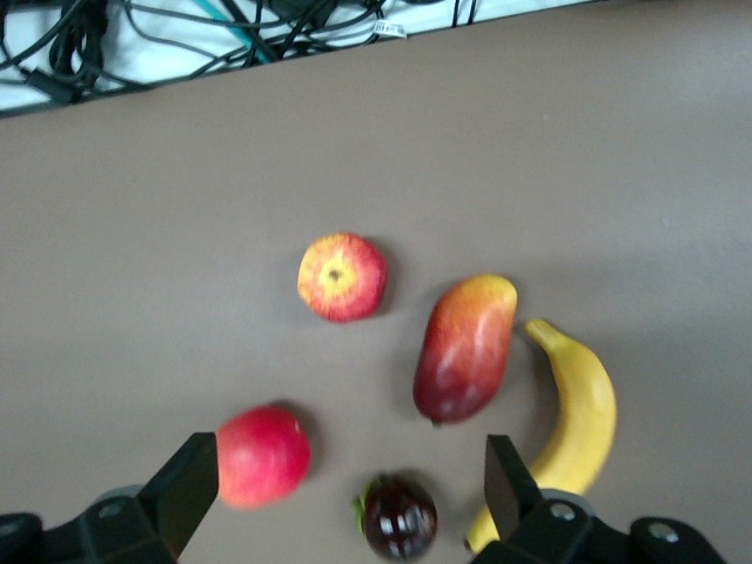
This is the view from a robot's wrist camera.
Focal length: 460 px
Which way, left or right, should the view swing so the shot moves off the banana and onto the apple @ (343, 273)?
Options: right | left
left
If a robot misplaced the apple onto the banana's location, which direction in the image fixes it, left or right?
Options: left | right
left
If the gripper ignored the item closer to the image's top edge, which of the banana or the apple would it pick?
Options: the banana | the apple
the banana
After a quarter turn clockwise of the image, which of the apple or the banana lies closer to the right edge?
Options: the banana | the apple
the apple
